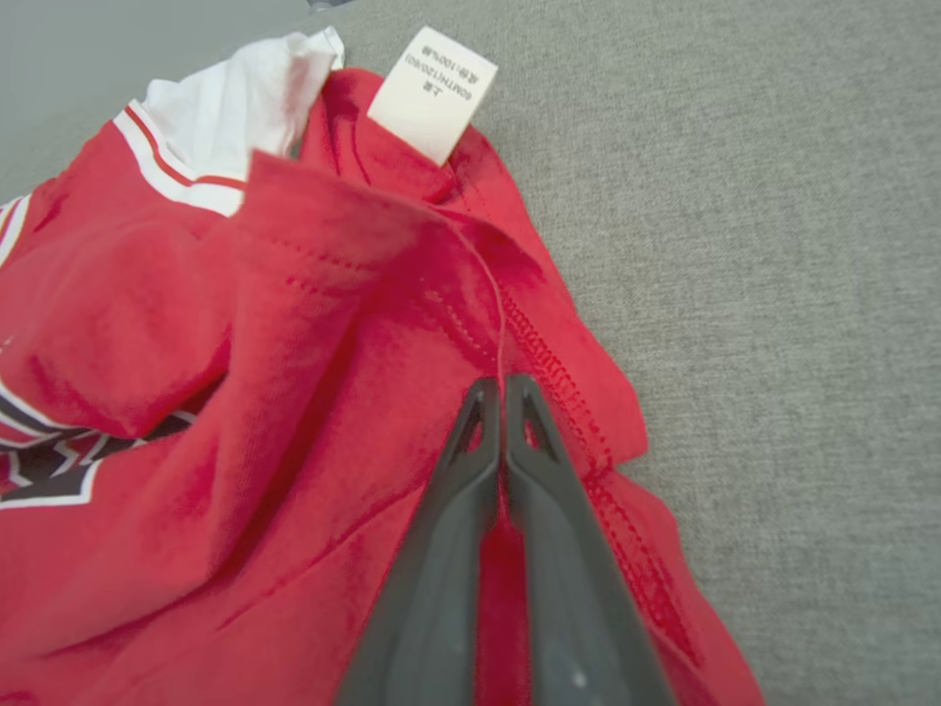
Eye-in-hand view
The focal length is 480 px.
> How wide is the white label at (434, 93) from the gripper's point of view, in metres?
about 0.03 m
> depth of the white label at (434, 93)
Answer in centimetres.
about 14 cm
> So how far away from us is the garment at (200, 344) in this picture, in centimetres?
about 13 cm
